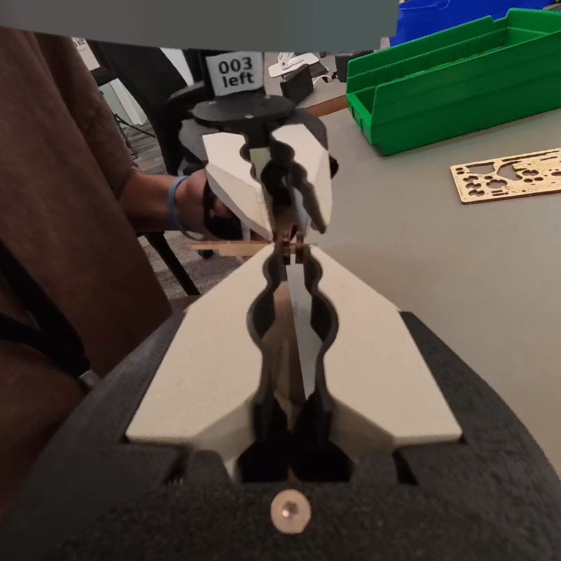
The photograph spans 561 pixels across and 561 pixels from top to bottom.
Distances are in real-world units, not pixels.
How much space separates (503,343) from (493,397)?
8.28 inches

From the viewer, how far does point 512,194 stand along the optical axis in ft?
1.151

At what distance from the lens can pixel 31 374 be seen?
0.717 feet

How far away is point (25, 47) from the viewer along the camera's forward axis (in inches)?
9.42

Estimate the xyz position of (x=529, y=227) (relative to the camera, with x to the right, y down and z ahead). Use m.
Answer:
(0.245, -0.051, 0.315)

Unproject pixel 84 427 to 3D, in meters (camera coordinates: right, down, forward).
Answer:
(-0.038, 0.029, 0.068)

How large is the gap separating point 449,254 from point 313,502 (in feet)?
1.053

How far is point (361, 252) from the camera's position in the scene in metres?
0.362

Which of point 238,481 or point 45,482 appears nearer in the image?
point 45,482

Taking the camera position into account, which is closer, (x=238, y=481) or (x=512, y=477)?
(x=512, y=477)

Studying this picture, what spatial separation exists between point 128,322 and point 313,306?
232 mm

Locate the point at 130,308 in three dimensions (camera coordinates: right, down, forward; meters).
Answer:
(-0.129, 0.025, 0.295)

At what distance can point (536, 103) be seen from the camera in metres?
0.456

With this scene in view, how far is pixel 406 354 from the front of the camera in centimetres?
8.0

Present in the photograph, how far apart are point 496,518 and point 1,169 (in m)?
0.282

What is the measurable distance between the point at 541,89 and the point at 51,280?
61.8 centimetres

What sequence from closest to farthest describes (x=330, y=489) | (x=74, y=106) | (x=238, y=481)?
(x=330, y=489)
(x=238, y=481)
(x=74, y=106)

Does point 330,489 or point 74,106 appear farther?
point 74,106

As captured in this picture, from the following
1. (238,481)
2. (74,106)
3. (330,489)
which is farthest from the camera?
(74,106)

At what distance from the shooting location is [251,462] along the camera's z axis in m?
0.232

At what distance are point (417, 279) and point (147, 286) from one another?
0.253m

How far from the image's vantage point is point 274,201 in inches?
9.22

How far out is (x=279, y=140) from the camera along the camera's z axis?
20.7cm
